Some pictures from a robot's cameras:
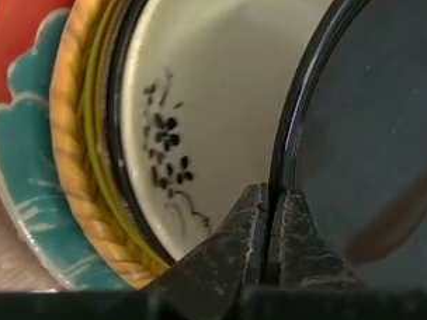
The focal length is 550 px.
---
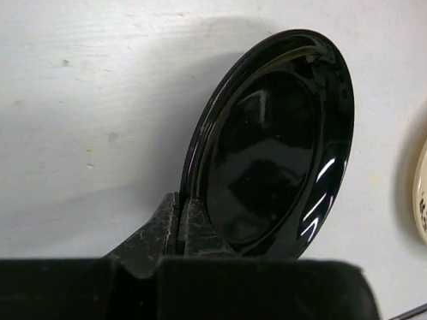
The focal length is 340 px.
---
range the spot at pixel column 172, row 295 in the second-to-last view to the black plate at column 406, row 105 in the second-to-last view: 14 centimeters
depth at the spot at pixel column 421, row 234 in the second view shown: 29 centimeters
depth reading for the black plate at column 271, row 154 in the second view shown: 20 centimeters
